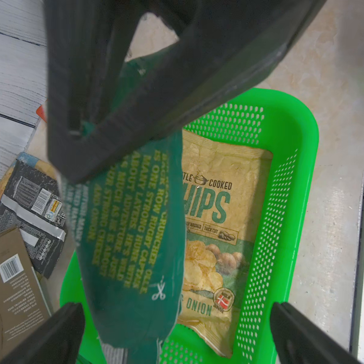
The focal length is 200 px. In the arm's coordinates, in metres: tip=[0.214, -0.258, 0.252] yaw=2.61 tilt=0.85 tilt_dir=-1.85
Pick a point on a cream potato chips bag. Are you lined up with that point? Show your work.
Cream potato chips bag: pixel (218, 220)
Spot straight below the gripper: (209, 281)
Offset right in the picture ≈ 0.018 m
Offset up in the picture ≈ 0.081 m
Picture right, in the arm's axes = (cos(yaw), sin(yaw)) = (cos(2.61), sin(2.61)) = (-0.862, 0.507)
Picture up, in the arm's axes = (-sin(yaw), cos(yaw)) = (-0.507, -0.862)
Move = offset right * picture right + offset up * picture up = 0.018 * (-0.862, 0.507) + 0.081 * (-0.507, -0.862) = (-0.057, -0.061) m
Target = tip + move = (0.214, -0.258) + (-0.057, -0.061) = (0.157, -0.319) m
Length of the move = sqrt((-0.057)^2 + (-0.061)^2) = 0.083 m
Lined up (within 0.02 m)? 0.083 >= 0.02, so no
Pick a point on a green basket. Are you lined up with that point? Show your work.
Green basket: pixel (307, 150)
Spot straight below the gripper: (209, 281)
Offset right in the picture ≈ 0.130 m
Offset up in the picture ≈ 0.140 m
Picture right, in the arm's axes = (cos(yaw), sin(yaw)) = (cos(2.61), sin(2.61)) = (-0.862, 0.507)
Picture up, in the arm's axes = (-sin(yaw), cos(yaw)) = (-0.507, -0.862)
Move = offset right * picture right + offset up * picture up = 0.130 * (-0.862, 0.507) + 0.140 * (-0.507, -0.862) = (-0.183, -0.055) m
Target = tip + move = (0.214, -0.258) + (-0.183, -0.055) = (0.031, -0.313) m
Length of the move = sqrt((-0.183)^2 + (-0.055)^2) = 0.191 m
Lined up (within 0.02 m)? 0.191 >= 0.02, so no
